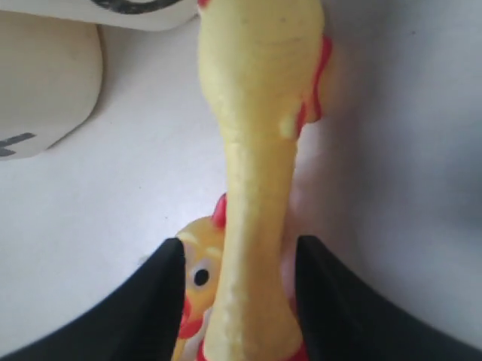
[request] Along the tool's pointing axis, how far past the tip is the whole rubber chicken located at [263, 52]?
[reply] Approx. 1 in
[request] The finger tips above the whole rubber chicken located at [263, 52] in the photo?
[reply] No
